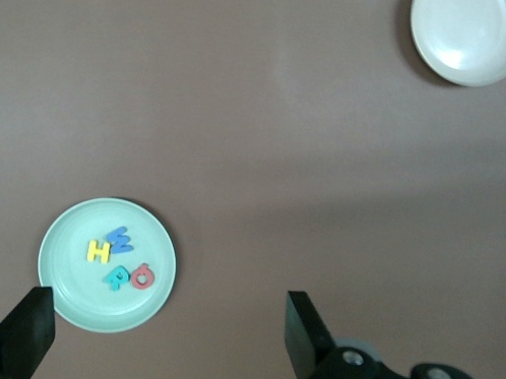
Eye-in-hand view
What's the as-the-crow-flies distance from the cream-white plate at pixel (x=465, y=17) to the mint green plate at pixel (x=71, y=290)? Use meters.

About 0.734 meters apart.

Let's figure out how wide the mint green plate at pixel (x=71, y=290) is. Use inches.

Something like 7.9 inches.

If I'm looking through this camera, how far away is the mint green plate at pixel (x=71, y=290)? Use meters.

Depth: 0.585 meters.

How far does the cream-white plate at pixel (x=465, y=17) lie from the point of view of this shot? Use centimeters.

Roughly 60.7 centimeters.

